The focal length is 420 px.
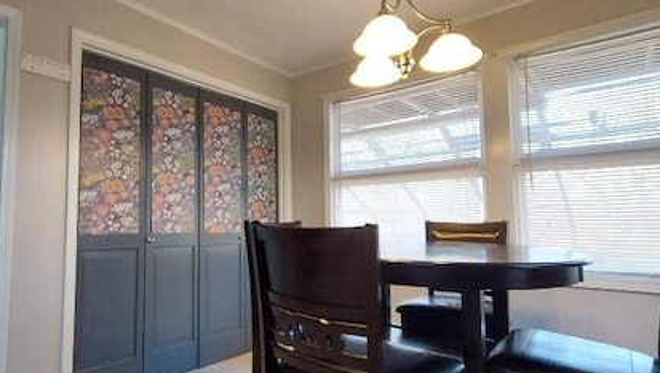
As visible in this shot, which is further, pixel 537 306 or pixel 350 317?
pixel 537 306

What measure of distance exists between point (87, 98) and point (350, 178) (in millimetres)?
2162

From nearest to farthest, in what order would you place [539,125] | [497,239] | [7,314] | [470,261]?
[470,261], [7,314], [497,239], [539,125]

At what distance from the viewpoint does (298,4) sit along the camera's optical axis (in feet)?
9.19

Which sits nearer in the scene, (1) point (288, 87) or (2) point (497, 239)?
(2) point (497, 239)

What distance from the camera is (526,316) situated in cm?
286

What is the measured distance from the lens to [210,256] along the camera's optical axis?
3091mm

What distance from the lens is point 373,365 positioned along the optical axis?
1.10m

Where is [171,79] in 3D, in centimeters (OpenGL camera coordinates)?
(-114, 76, -287)

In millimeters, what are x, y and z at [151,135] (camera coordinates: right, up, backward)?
(-1209, 344, -2683)

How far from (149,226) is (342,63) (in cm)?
218

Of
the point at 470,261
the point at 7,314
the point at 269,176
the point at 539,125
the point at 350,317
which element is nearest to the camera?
the point at 350,317

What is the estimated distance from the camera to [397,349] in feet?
4.65

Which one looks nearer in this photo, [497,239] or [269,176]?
[497,239]

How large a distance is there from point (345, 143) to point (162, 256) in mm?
1853

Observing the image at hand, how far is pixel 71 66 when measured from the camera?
86.3 inches

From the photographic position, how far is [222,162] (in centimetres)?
327

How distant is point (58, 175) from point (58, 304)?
70 centimetres

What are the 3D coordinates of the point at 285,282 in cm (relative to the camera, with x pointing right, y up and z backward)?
(-14, -28, -124)

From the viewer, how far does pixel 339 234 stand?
113 centimetres

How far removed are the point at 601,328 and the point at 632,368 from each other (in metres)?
1.43

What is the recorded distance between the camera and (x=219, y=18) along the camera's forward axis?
289 cm

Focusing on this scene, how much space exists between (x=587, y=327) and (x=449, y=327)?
1169 mm
